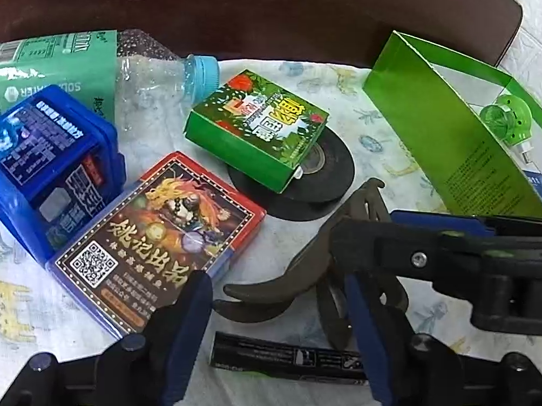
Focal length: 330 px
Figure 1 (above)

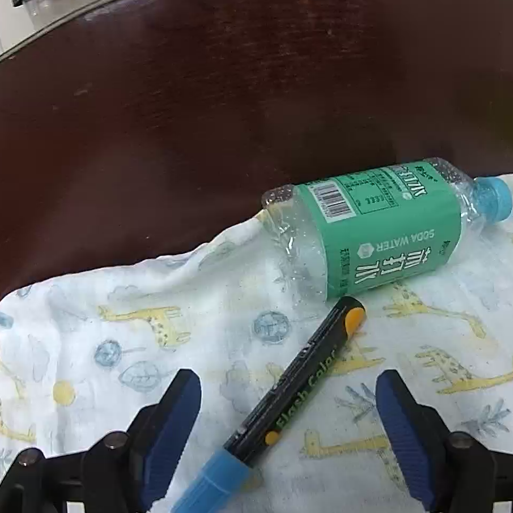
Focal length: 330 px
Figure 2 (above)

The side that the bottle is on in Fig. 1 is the left.
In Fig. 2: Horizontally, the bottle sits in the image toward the right.
